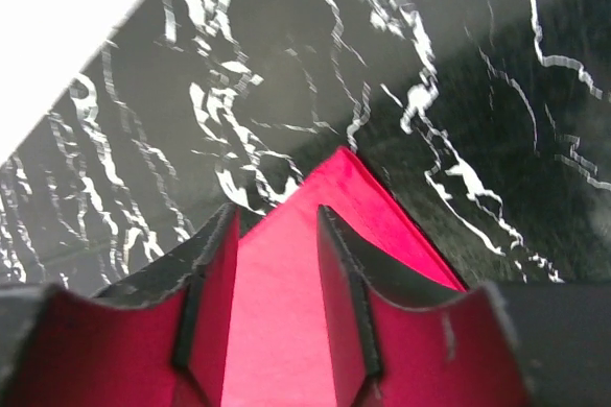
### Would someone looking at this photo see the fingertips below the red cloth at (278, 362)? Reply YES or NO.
NO

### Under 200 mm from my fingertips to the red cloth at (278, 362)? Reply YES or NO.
YES

